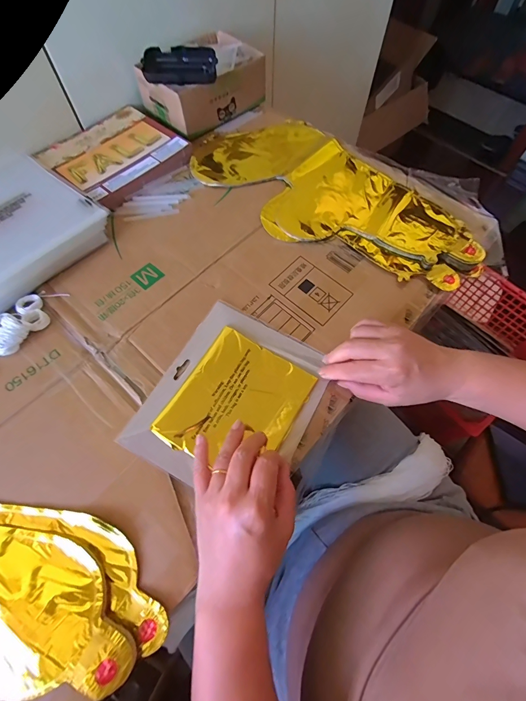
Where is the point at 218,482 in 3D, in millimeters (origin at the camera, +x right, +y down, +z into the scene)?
(-39, 116, 287)

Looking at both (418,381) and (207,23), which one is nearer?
(418,381)

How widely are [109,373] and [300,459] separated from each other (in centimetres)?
23.2

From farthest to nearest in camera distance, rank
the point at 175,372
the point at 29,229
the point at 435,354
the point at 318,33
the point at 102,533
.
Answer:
the point at 318,33 → the point at 29,229 → the point at 175,372 → the point at 435,354 → the point at 102,533

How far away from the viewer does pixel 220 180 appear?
1.715 feet

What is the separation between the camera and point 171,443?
1.094 ft

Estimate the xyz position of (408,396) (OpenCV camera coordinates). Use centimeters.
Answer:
(14.6, 4.6, 32.6)

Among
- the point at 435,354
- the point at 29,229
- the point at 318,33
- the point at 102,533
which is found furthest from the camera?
the point at 318,33

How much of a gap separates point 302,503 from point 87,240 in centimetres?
47.5

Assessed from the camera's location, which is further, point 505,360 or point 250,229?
point 250,229

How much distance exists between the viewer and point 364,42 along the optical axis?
0.970 metres

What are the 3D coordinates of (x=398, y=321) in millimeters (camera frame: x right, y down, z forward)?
(170, -36, 409)

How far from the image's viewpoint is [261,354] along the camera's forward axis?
37.7 centimetres

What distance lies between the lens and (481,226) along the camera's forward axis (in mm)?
480

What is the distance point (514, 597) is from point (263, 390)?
0.245 metres

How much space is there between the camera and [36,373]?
370mm

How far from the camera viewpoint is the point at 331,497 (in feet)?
1.451

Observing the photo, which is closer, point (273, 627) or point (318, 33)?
point (273, 627)

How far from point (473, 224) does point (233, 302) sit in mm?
375

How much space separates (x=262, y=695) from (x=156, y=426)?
228 millimetres

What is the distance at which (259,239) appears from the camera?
452mm

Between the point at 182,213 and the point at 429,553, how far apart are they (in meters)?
0.511

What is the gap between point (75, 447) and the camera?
33.0cm
